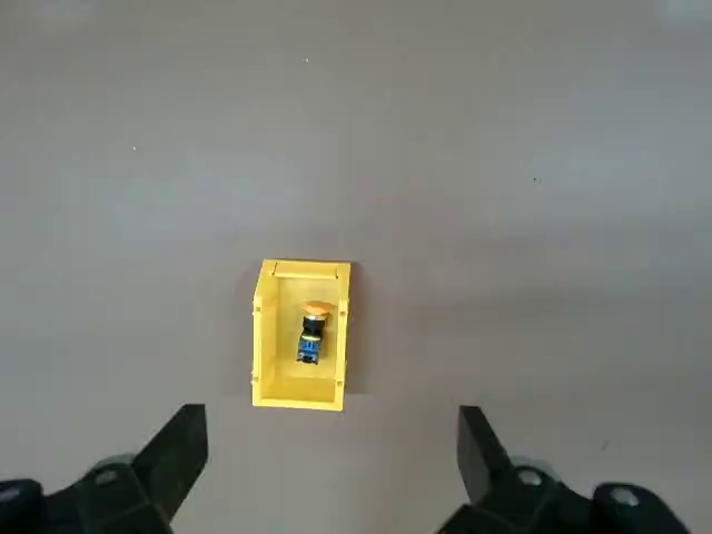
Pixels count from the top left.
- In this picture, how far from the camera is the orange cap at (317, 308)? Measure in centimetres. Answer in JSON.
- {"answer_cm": 57.4}
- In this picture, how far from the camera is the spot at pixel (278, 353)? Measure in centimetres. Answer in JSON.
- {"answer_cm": 60.6}
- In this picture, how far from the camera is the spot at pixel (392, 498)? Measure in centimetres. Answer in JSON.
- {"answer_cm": 63.6}
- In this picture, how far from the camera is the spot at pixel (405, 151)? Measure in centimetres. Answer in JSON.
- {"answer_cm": 56.5}
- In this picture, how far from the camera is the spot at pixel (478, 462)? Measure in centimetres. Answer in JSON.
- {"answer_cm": 11.1}
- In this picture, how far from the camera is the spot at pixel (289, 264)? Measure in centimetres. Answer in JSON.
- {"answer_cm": 56.6}
